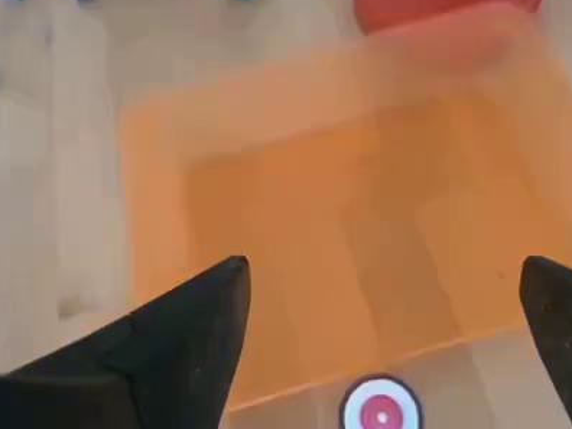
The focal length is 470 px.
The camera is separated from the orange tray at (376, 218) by 0.299 m.
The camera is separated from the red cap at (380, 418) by 0.249 m.
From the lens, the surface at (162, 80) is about 0.370 m away.
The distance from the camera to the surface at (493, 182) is 0.296 m.
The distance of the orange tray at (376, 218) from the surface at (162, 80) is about 0.199 m.
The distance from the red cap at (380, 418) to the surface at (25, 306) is 0.225 m.
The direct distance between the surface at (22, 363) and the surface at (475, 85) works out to 0.345 m.
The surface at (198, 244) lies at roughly 0.309 m from the camera.
